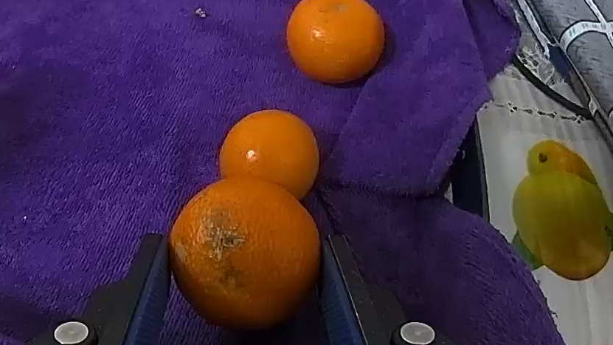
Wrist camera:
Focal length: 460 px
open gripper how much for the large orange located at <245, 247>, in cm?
3.6cm

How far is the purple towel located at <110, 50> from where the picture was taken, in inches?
7.9in

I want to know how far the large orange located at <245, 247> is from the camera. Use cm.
10.2cm

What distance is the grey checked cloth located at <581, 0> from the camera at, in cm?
16.7cm

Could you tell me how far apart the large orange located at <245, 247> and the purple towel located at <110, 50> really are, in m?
0.133m

